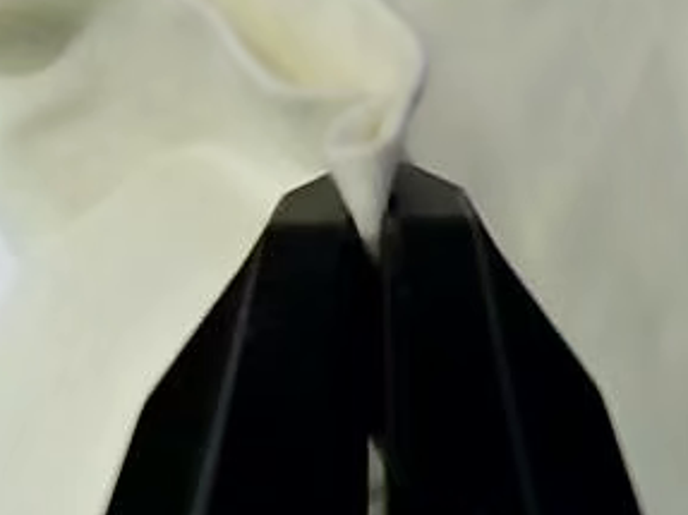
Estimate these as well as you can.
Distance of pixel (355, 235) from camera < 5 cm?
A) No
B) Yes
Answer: A
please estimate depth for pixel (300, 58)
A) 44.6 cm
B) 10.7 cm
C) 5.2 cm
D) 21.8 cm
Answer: B
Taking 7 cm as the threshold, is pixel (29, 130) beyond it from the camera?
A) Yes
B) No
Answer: A
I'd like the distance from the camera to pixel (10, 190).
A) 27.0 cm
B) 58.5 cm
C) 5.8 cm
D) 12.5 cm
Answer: D
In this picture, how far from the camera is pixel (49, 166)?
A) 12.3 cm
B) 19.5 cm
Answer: A
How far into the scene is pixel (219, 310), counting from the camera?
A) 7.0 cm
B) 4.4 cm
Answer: A
